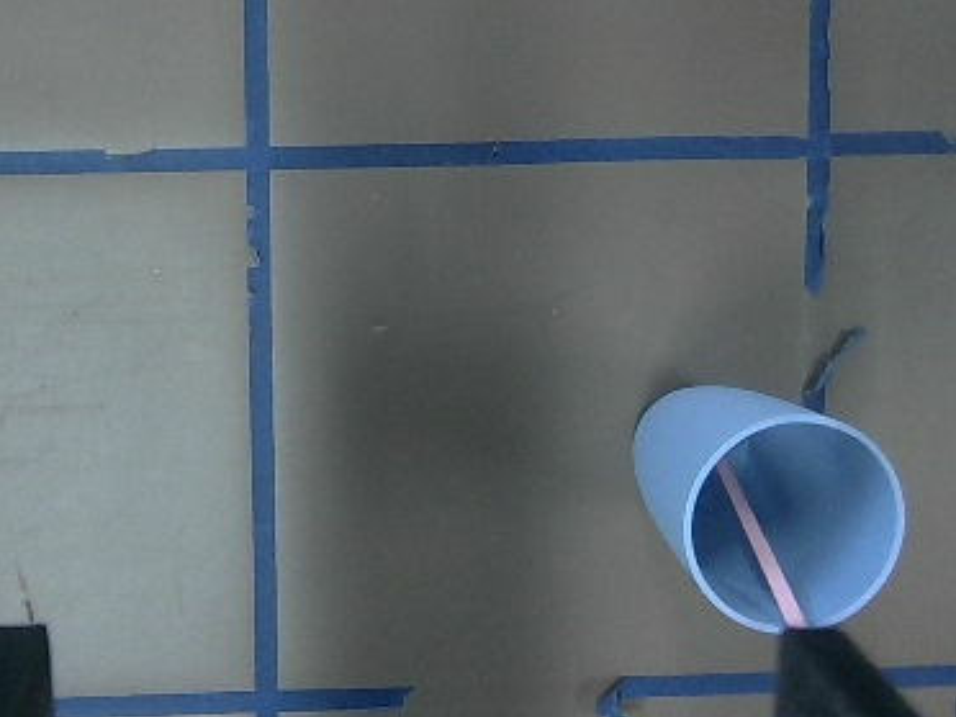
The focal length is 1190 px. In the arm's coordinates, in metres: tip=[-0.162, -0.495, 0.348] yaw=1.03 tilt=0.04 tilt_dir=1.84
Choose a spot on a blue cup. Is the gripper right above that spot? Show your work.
Blue cup: pixel (823, 486)
Spot straight below the gripper: (319, 298)
Gap right in the picture ≈ 0.195 m
Gap up in the picture ≈ -0.071 m
Picture right, in the arm's axes = (cos(yaw), sin(yaw)) = (cos(1.03), sin(1.03)) = (0.515, 0.857)
Picture up, in the arm's axes = (-sin(yaw), cos(yaw)) = (-0.857, 0.515)
Move = gap right * picture right + gap up * picture up = 0.195 * (0.515, 0.857) + (-0.071) * (-0.857, 0.515) = (0.161, 0.131) m
Goal = tip + move = (-0.162, -0.495) + (0.161, 0.131) = (-0.001, -0.364) m
Length of the move = sqrt(0.161^2 + 0.131^2) = 0.208 m
Lined up (within 0.02 m)? 0.208 >= 0.02, so no
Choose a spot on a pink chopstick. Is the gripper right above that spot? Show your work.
Pink chopstick: pixel (731, 486)
Spot straight below the gripper: (319, 298)
Gap right in the picture ≈ 0.170 m
Gap up in the picture ≈ -0.079 m
Picture right, in the arm's axes = (cos(yaw), sin(yaw)) = (cos(1.03), sin(1.03)) = (0.515, 0.857)
Picture up, in the arm's axes = (-sin(yaw), cos(yaw)) = (-0.857, 0.515)
Move = gap right * picture right + gap up * picture up = 0.170 * (0.515, 0.857) + (-0.079) * (-0.857, 0.515) = (0.155, 0.105) m
Goal = tip + move = (-0.162, -0.495) + (0.155, 0.105) = (-0.007, -0.390) m
Length of the move = sqrt(0.155^2 + 0.105^2) = 0.187 m
Lined up (within 0.02 m)? 0.187 >= 0.02, so no
